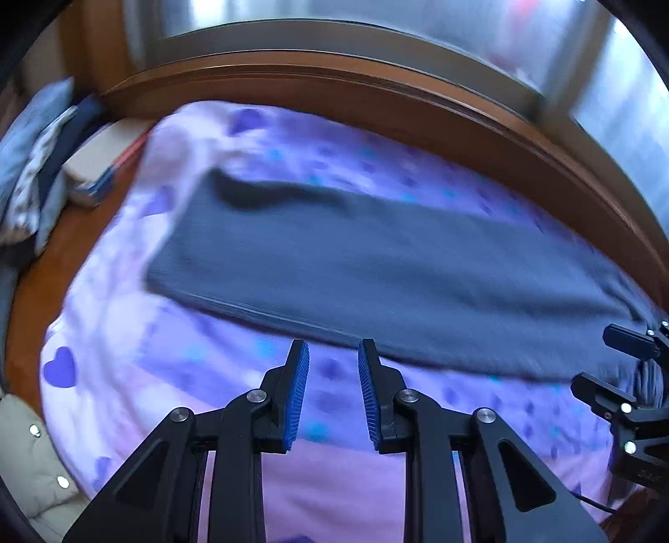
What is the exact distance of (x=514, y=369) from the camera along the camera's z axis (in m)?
0.17

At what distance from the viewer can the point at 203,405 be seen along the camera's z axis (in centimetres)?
14.4

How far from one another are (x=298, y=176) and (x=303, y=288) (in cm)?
11.0

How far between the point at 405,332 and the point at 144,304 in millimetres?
204

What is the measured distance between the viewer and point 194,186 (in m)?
0.20

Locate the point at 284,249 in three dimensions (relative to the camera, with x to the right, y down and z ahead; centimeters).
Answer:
(-3.6, -2.3, 19.3)

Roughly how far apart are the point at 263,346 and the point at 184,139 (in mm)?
227

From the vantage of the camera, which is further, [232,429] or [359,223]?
[359,223]

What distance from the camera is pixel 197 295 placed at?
17.5cm

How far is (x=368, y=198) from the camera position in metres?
0.21

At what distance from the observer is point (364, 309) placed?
0.18 meters

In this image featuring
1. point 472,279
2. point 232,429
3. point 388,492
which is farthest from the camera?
point 472,279

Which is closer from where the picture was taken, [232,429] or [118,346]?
[232,429]

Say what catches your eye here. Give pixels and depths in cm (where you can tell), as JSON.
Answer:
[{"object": "wooden window sill", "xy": [376, 96]}, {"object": "book", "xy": [100, 166]}, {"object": "purple heart-print sheet", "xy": [125, 355], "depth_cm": 14.8}, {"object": "grey garment", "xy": [376, 267], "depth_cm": 19.1}, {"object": "pale padded jacket", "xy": [29, 459]}]

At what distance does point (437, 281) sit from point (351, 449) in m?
0.14

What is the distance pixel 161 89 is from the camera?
22.5cm

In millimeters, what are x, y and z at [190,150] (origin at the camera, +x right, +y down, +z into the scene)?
(-145, -133, 210)

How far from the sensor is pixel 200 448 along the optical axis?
6.5 centimetres
